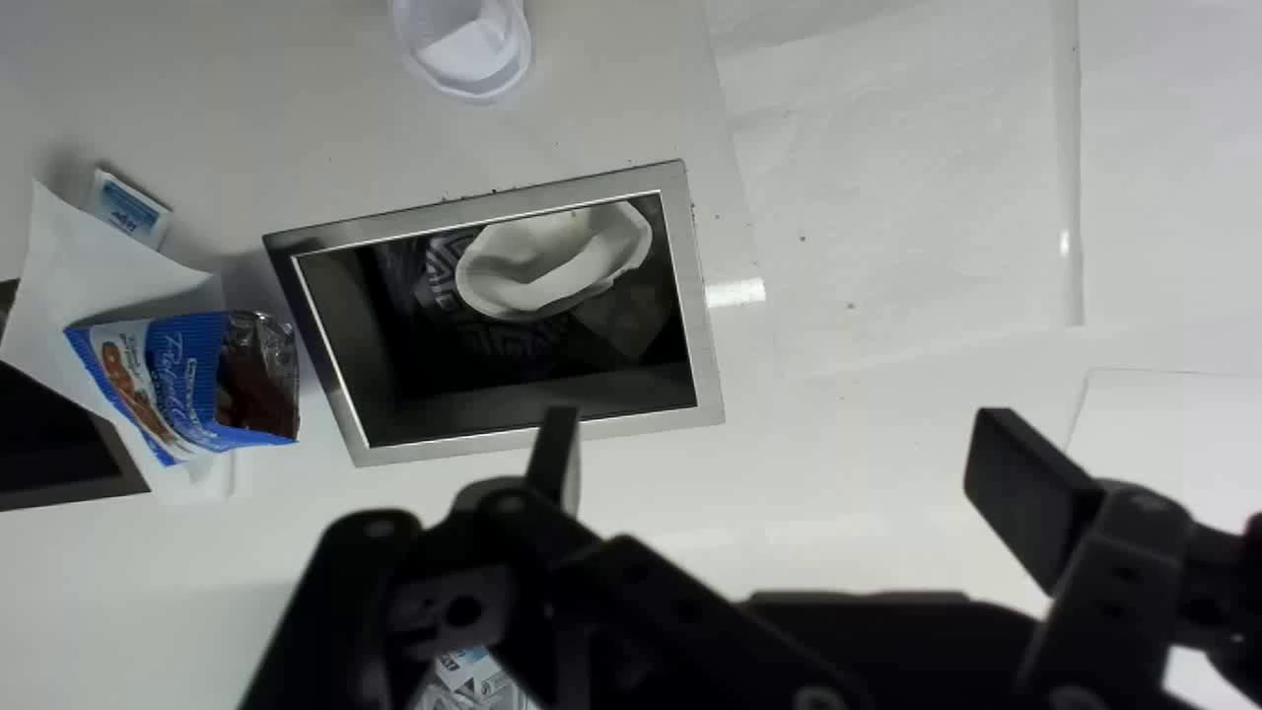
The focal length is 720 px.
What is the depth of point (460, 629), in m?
0.114
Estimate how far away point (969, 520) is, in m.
0.532
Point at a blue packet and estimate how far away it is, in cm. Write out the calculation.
Location: (194, 373)
Opposite edges: (178, 317), (193, 457)
Apparent span = √((193 − 178)² + (457 − 317)²) = 141 px
Physical span ≈ 9.7 cm
Distance = focal length × physical span ÷ apparent span = 720 × 9.7 ÷ 141 = 49.5 cm
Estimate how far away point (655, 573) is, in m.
0.091
